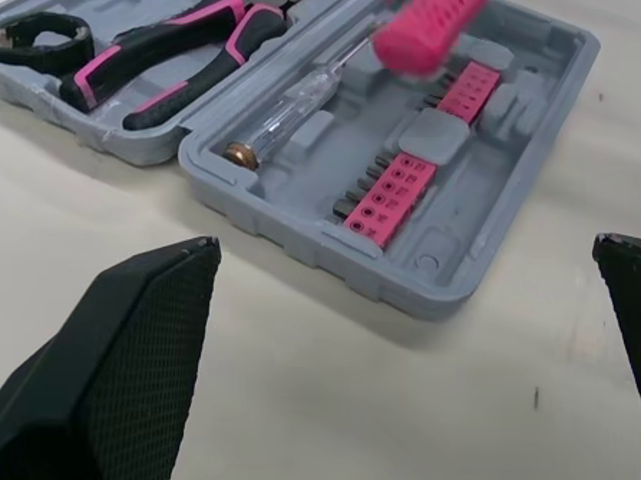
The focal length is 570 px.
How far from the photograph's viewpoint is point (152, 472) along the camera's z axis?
76mm

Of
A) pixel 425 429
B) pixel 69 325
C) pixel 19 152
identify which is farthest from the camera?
pixel 19 152

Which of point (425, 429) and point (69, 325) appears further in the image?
point (425, 429)

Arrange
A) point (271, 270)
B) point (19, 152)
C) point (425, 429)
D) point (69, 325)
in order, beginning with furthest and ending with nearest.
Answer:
point (19, 152) > point (271, 270) > point (425, 429) > point (69, 325)

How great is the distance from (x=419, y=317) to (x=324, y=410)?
4.3 cm

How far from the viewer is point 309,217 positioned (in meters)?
0.20

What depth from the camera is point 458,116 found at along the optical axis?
23.1 centimetres

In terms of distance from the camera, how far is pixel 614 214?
0.22 m

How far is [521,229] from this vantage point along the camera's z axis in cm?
21.1

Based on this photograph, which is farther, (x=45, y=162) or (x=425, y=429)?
(x=45, y=162)

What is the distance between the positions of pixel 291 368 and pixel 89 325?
4.31 inches

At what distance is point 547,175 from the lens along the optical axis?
0.751ft

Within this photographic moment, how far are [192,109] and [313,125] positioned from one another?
1.91 inches

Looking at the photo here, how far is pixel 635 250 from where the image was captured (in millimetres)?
86

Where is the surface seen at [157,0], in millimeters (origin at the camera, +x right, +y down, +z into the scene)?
(-84, -123, 286)

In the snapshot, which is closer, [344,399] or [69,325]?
[69,325]

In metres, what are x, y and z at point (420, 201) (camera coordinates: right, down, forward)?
(0.038, -0.015, 0.208)

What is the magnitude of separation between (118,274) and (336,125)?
17.1 centimetres

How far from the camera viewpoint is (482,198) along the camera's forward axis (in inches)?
8.32

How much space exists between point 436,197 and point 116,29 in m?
0.17

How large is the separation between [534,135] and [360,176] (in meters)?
0.07

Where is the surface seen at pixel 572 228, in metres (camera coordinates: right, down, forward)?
(0.099, -0.004, 0.212)

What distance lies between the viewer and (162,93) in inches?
9.06
